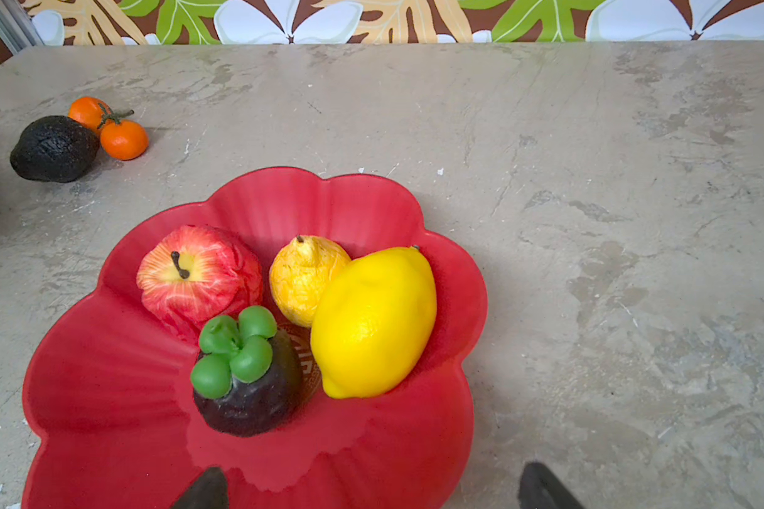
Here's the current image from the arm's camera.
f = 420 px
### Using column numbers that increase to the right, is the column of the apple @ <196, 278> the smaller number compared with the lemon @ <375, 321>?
yes

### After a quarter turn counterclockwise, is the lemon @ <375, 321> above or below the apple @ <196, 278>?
above

